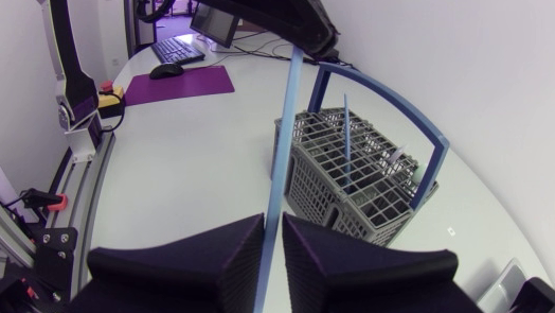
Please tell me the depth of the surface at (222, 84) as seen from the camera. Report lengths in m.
0.718 m
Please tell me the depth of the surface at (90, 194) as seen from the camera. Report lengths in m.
0.307 m
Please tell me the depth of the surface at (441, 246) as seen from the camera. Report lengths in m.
0.333 m
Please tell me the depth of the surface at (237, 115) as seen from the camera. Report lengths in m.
0.587 m
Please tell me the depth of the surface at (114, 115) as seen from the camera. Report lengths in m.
0.537 m
